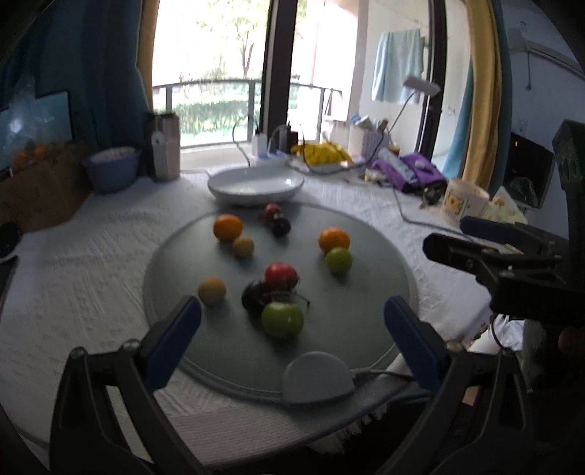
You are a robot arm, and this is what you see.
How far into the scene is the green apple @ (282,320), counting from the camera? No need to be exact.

Somewhere near 16cm.

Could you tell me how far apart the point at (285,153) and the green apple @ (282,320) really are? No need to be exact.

~51cm

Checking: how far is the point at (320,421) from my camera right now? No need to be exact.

Around 11cm.

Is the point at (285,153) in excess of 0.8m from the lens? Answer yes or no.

no

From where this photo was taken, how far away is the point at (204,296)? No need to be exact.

It's 18cm away.

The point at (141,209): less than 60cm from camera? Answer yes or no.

yes

